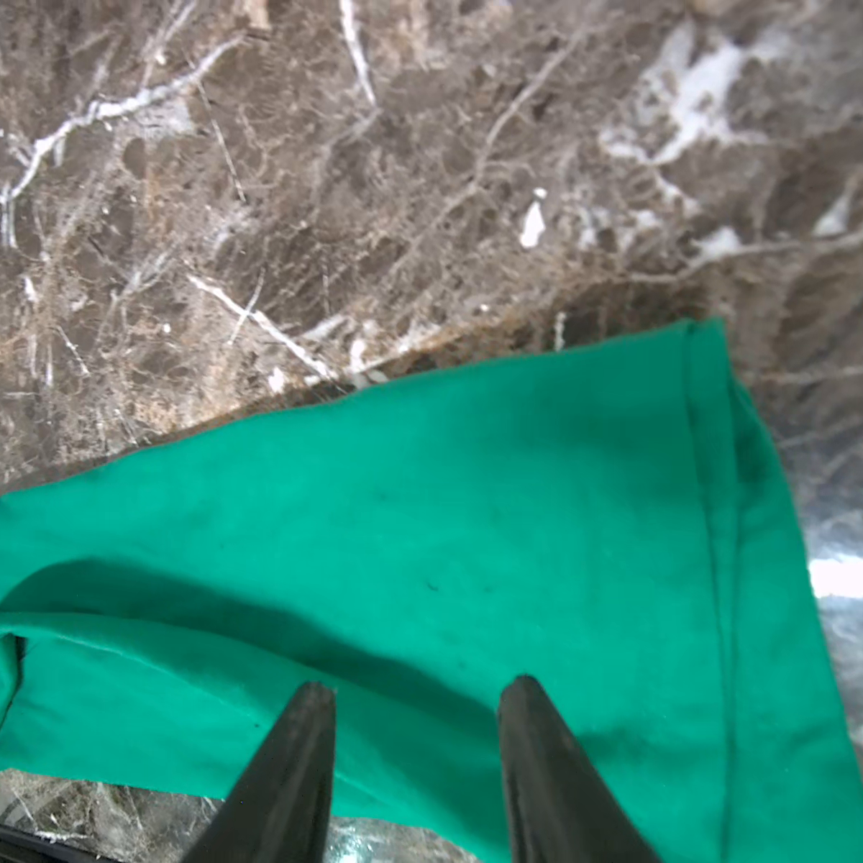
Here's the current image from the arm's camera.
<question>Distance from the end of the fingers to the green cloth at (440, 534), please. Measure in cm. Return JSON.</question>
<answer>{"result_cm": 6.9}</answer>
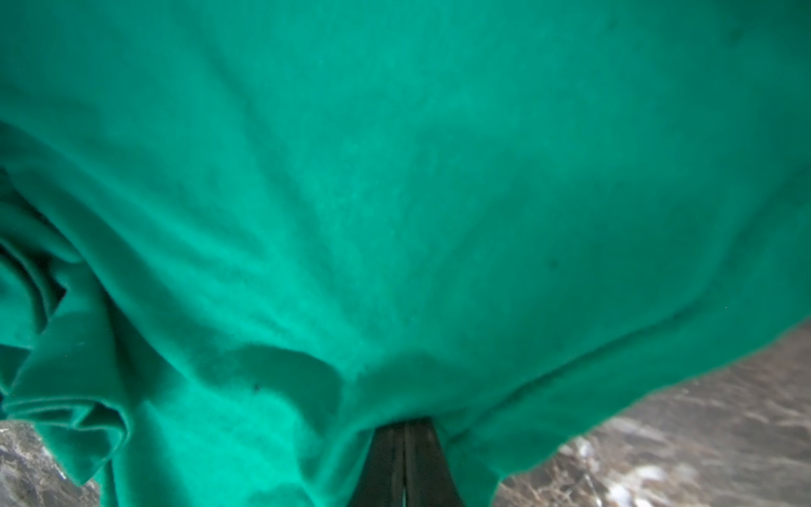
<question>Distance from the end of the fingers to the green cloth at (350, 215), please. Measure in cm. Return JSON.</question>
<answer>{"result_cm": 6.4}</answer>
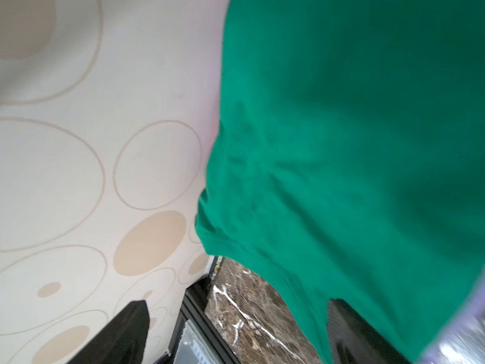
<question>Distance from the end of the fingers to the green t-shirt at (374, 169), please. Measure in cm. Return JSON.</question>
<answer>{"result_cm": 9.7}</answer>
